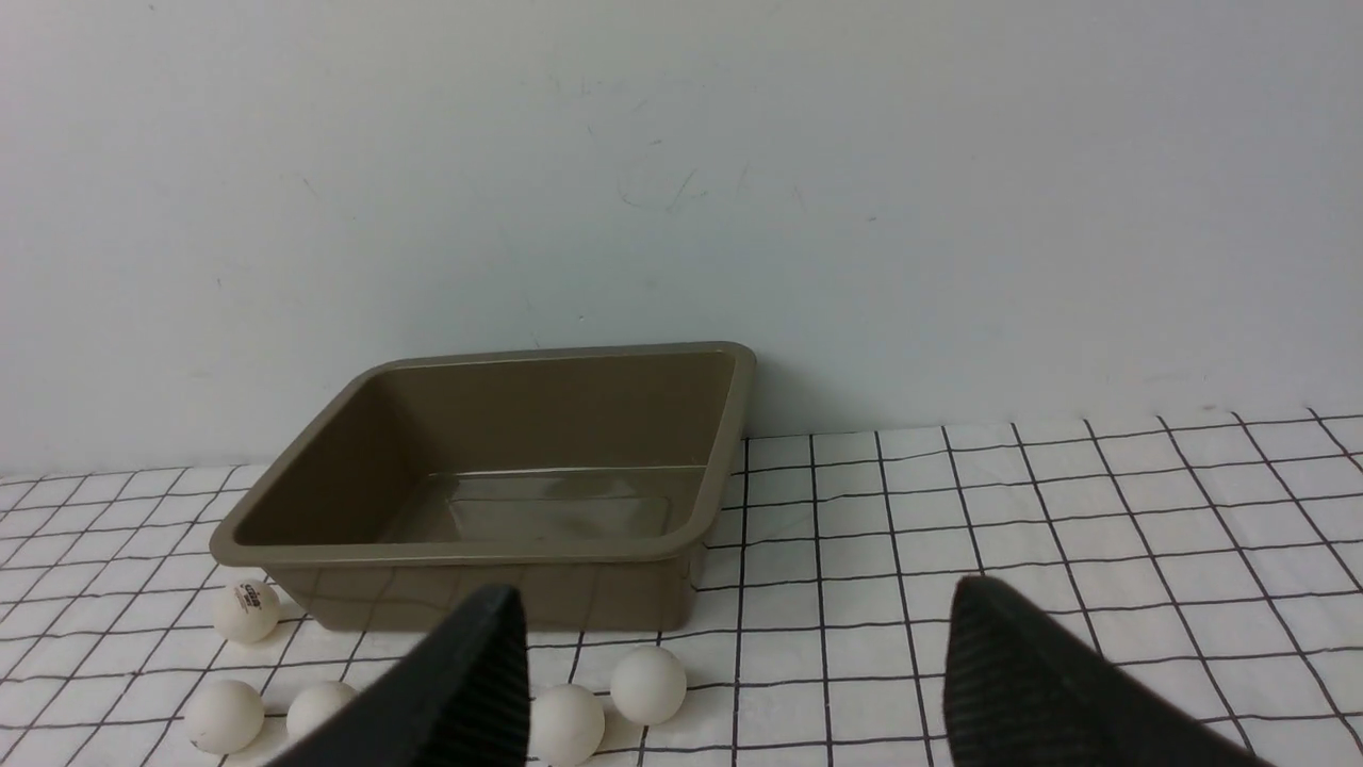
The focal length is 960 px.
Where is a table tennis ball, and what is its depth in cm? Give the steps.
Location: (651, 674)
Edges: (622, 659), (676, 713)
Size in the image = sqrt((676 - 622)^2 + (713 - 659)^2) = 76 px
Actual size: about 3.9 cm
Distance = focal length * actual size / size in the image = 960 * 3.9 / 76 = 49.3 cm
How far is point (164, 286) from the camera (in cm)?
73.6
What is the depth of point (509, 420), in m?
0.72
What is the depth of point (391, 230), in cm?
68.5
